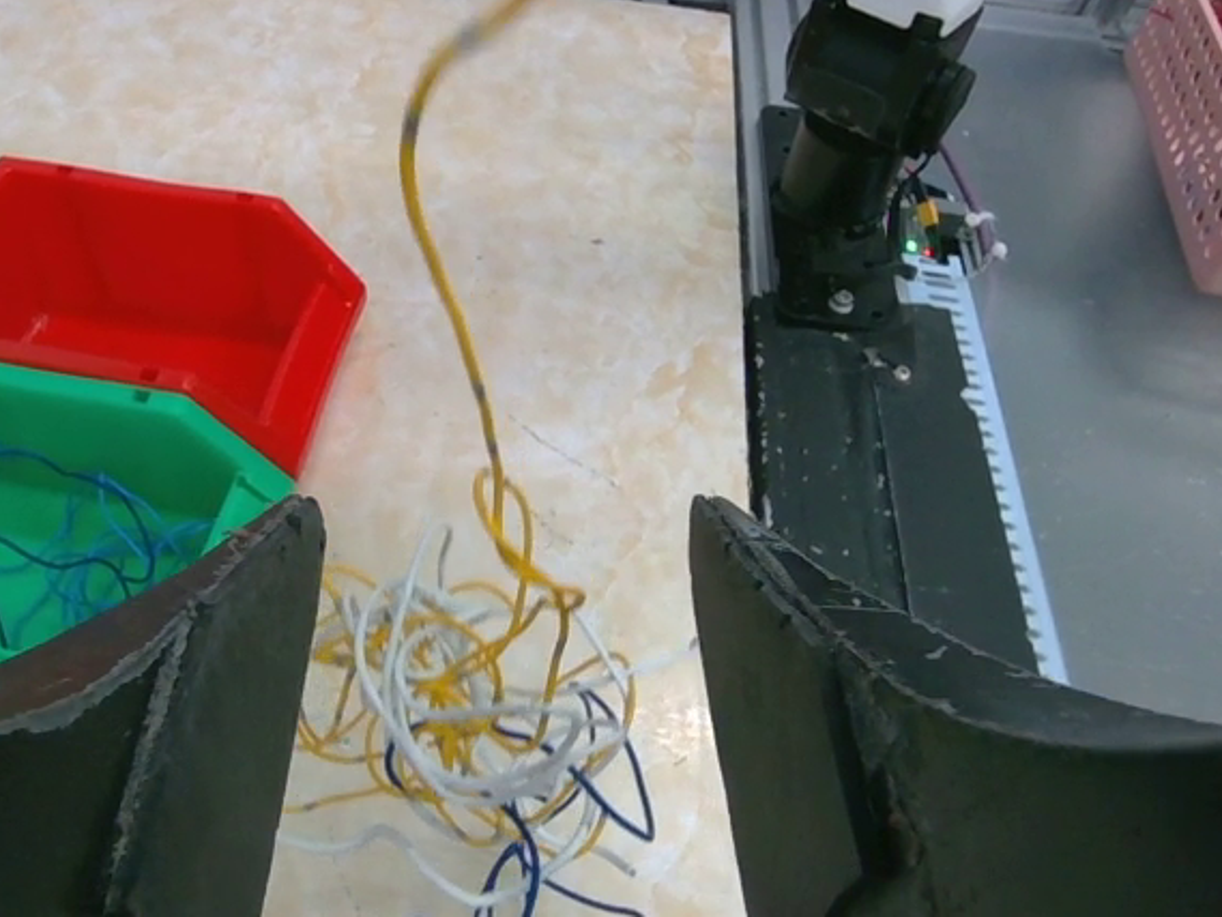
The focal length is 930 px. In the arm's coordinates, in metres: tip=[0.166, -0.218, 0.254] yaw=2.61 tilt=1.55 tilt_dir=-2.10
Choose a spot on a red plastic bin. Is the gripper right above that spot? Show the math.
Red plastic bin: pixel (91, 273)
Spot straight below the gripper: (501, 871)
Error right in the picture ≈ -0.213 m
Error up in the picture ≈ 0.270 m
Picture right, in the arm's axes = (cos(yaw), sin(yaw)) = (cos(2.61), sin(2.61)) = (-0.862, 0.507)
Picture up, in the arm's axes = (-sin(yaw), cos(yaw)) = (-0.507, -0.862)
Move = error right × picture right + error up × picture up = -0.213 × (-0.862, 0.507) + 0.270 × (-0.507, -0.862) = (0.047, -0.341) m
New position = tip + move = (0.166, -0.218) + (0.047, -0.341) = (0.213, -0.559) m
Distance to move = √(0.047² + (-0.341)²) = 0.344 m
Lined up (within 0.02 m)? 0.344 ≥ 0.02, so no
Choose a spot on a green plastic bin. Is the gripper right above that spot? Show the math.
Green plastic bin: pixel (136, 434)
Spot straight below the gripper: (501, 871)
Error right in the picture ≈ -0.146 m
Error up in the picture ≈ 0.140 m
Picture right, in the arm's axes = (cos(yaw), sin(yaw)) = (cos(2.61), sin(2.61)) = (-0.862, 0.507)
Picture up, in the arm's axes = (-sin(yaw), cos(yaw)) = (-0.507, -0.862)
Move = error right × picture right + error up × picture up = -0.146 × (-0.862, 0.507) + 0.140 × (-0.507, -0.862) = (0.055, -0.195) m
New position = tip + move = (0.166, -0.218) + (0.055, -0.195) = (0.221, -0.413) m
Distance to move = √(0.055² + (-0.195)²) = 0.203 m
Lined up (within 0.02 m)? 0.203 ≥ 0.02, so no
